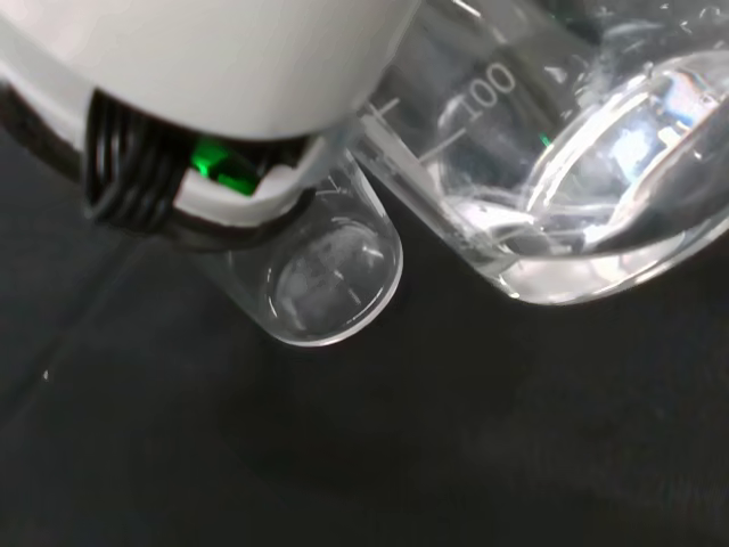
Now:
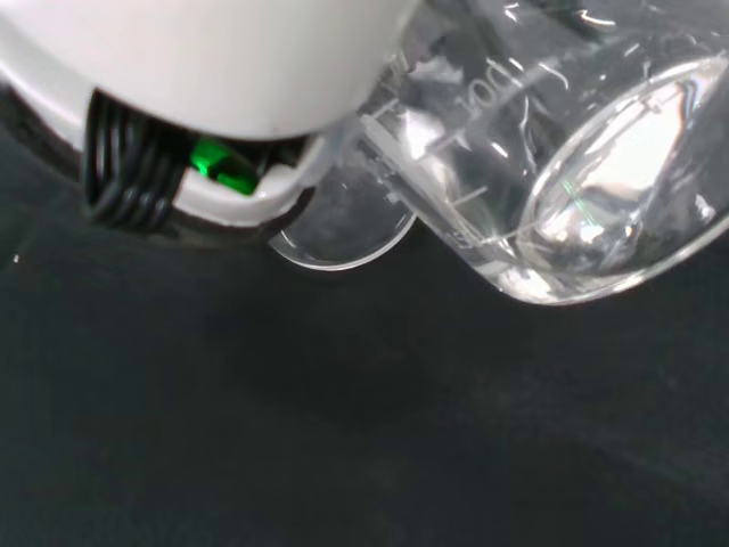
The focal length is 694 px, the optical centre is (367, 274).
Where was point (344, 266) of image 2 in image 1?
[339, 337]
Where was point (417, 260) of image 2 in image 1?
[406, 322]
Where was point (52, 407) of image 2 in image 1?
[74, 512]
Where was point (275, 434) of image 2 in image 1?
[278, 513]
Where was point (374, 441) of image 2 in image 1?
[374, 508]
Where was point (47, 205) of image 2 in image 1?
[74, 325]
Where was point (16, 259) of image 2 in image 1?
[46, 375]
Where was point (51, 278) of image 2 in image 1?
[76, 390]
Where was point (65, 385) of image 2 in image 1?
[85, 490]
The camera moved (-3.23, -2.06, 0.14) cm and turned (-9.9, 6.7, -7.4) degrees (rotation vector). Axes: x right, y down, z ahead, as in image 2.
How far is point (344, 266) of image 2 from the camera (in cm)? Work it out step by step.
Match in image 1: (339, 337)
Lens distortion: small
Without the rotation = (339, 337) rotated by (9.9, -6.7, 7.4) degrees = (257, 208)
Disparity in x = 257 − 344 = -87 px
Pixels from centre = 257 − 367 = -110 px
Depth = (focal length × move right − pixels from centre × move ahead) ÷ disparity = (694 × (-3.23) − (-110) × 0.14) ÷ (-87) = (-2241.62 − (-15.4)) ÷ (-87) = -2226.22 ÷ (-87) = 25.6 cm
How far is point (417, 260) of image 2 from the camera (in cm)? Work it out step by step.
Match in image 1: (406, 322)
Lens distortion: small
Without the rotation = (406, 322) rotated by (9.9, -6.7, 7.4) degrees = (326, 201)
Disparity in x = 326 − 417 = -91 px
Pixels from centre = 326 − 367 = -41 px
Depth = (focal length × move right − pixels from centre × move ahead) ÷ disparity = (694 × (-3.23) − (-41) × 0.14) ÷ (-91) = (-2241.62 − (-5.74)) ÷ (-91) = -2235.88 ÷ (-91) = 24.6 cm
